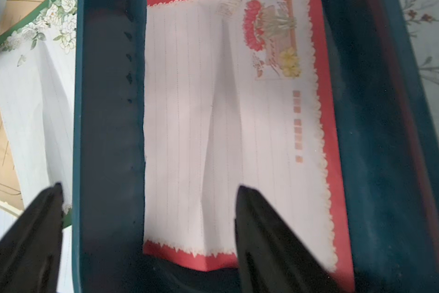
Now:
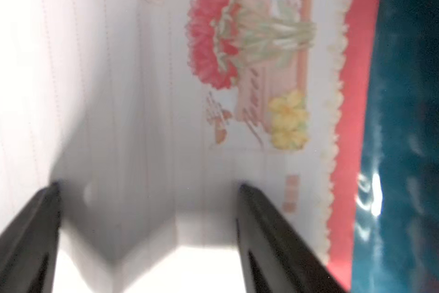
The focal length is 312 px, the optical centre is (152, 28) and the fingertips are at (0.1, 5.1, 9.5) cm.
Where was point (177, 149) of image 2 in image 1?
[240, 81]
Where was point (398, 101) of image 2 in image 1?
[344, 53]
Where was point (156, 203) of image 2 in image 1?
[230, 107]
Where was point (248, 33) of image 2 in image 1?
[266, 23]
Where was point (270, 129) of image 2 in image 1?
[282, 67]
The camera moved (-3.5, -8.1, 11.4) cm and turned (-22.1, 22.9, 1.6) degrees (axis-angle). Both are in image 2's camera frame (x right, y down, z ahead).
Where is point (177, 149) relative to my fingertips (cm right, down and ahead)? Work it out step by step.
Same point in image 1: (240, 81)
Lens distortion: small
With the camera's turn undone = (240, 81) rotated by (22.1, -22.9, -1.6) degrees = (111, -43)
Parallax in y = -43 - 149 = -192 px
Pixels from centre = -43 - 28 = -71 px
Depth = (focal length × move down - pixels from centre × move ahead) / parallax = (312 × (-8.1) - (-71) × 11.4) / (-192) = (-2527.2 - (-809.4)) / (-192) = -1717.8 / (-192) = 8.9 cm
Right of the camera ≈ 0.7 cm
Down from the camera ≈ 3.3 cm
Offset = (right, down, depth) - fingertips = (0.7, 3.3, 8.9) - (0.1, 5.1, 9.5) = (0.6, -1.8, -0.6) cm
Between the fingers? no
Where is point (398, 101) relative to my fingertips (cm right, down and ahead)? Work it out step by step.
Same point in image 1: (344, 53)
Lens distortion: small
With the camera's turn undone = (344, 53) rotated by (22.1, -22.9, -1.6) degrees = (202, -70)
Parallax in x = 202 - 398 = -196 px
Pixels from centre = 202 - 152 = 50 px
Depth = (focal length × move right - pixels from centre × move ahead) / parallax = (312 × (-3.5) - 50 × 11.4) / (-196) = (-1092 - 570) / (-196) = -1662 / (-196) = 8.5 cm
Right of the camera = (x - centre x) × depth / focal length = (398 - 152) × 8.5 / 312 = 6.7 cm
Down from the camera = (y - centre y) × depth / focal length = (101 - 28) × 8.5 / 312 = 2.0 cm
Offset = (right, down, depth) - fingertips = (6.7, 2.0, 8.5) - (0.1, 5.1, 9.5) = (6.6, -3.1, -1.0) cm
Between the fingers? no
